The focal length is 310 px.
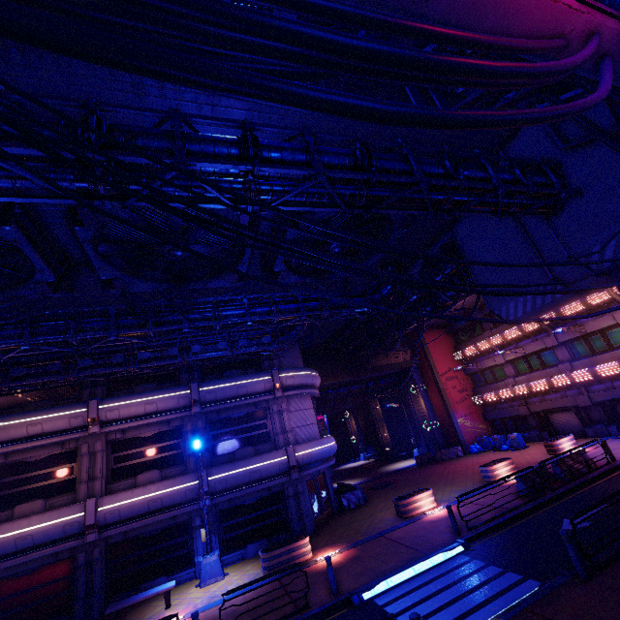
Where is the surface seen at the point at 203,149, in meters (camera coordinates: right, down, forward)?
(-1.91, -2.89, 5.58)

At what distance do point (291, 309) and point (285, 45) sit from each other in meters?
12.7

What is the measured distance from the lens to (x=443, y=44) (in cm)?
249

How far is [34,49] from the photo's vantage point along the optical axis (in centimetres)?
579

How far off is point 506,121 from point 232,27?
70.9 inches

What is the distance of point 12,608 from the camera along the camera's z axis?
13219 mm

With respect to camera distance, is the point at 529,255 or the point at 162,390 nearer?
the point at 529,255

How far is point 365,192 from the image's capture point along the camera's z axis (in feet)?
22.5

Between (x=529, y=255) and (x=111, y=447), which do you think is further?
(x=111, y=447)

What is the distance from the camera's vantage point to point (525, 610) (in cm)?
746

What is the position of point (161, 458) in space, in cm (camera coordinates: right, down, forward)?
(-818, 818, 1705)

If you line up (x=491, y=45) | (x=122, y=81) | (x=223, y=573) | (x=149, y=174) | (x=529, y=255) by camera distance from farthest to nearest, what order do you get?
(x=223, y=573) → (x=529, y=255) → (x=122, y=81) → (x=491, y=45) → (x=149, y=174)

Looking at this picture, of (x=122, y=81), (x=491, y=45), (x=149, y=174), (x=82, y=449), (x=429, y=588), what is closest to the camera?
(x=149, y=174)

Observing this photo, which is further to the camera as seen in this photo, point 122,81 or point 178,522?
point 178,522

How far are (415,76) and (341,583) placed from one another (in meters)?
14.4

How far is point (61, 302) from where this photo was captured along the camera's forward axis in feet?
43.9

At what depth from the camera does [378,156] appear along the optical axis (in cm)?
699

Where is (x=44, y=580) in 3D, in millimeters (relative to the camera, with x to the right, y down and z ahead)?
(-11869, 12085, 13836)

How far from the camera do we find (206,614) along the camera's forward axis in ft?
37.2

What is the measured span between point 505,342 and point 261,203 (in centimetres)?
3240

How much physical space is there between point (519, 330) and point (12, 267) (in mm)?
32295

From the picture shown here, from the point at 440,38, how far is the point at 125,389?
20.5 m

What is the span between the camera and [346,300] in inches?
85.4
